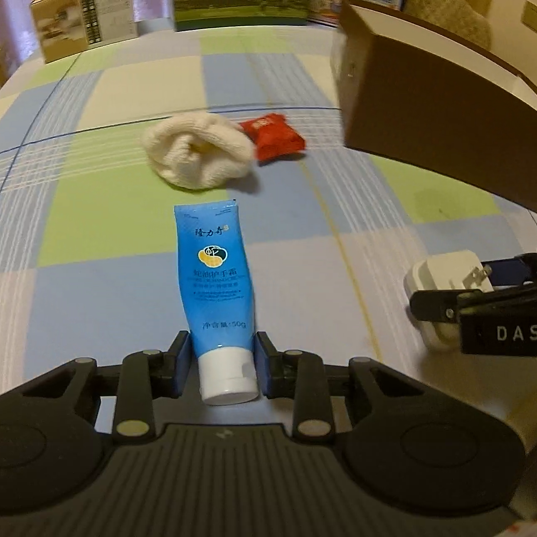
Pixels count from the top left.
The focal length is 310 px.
1. Does the blue hand cream tube measure less than 52 mm from side to side?
yep
2. Work out how far the checked cloth is from the camera's viewpoint.
222 mm
3. What's the straight distance from the checked cloth near (100, 216) over to the blue hand cream tube near (214, 279)?
115 mm
4. Give me the range from the camera to the blue hand cream tube.
165 mm
